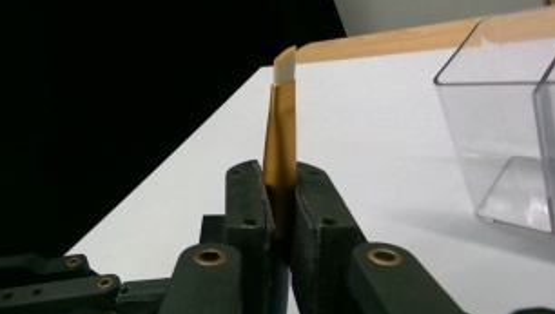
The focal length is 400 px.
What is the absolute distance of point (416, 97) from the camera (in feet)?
1.25

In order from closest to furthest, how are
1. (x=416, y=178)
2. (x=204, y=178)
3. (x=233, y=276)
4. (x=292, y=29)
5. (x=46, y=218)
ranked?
1. (x=233, y=276)
2. (x=416, y=178)
3. (x=204, y=178)
4. (x=46, y=218)
5. (x=292, y=29)

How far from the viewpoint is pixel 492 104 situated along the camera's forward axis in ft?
0.62

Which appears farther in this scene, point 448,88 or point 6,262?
point 448,88

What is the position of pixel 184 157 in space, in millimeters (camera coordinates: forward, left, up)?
(516, 125, 0)

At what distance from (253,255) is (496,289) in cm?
18.8

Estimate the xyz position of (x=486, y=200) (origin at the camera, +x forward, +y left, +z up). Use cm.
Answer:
(23.7, -11.9, -2.5)

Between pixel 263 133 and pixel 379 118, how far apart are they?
13.9cm

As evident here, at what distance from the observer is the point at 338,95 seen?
0.45 meters

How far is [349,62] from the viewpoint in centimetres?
50.2

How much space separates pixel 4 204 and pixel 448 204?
1.16 meters

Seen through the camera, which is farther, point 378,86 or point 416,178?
point 378,86

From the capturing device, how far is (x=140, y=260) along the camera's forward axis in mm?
380

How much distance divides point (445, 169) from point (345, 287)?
24.1 centimetres

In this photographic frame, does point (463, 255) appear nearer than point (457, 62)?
No

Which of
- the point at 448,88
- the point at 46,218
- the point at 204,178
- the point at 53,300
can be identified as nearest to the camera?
the point at 53,300

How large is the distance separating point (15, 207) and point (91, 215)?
0.731ft

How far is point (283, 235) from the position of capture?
0.316 ft

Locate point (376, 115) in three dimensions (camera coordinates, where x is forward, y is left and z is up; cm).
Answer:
(38.8, -9.3, 3.9)

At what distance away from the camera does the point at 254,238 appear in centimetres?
7.7

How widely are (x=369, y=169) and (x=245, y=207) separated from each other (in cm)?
26.1

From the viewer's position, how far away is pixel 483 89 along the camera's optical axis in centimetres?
18.5

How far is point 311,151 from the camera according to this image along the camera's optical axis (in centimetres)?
39.2
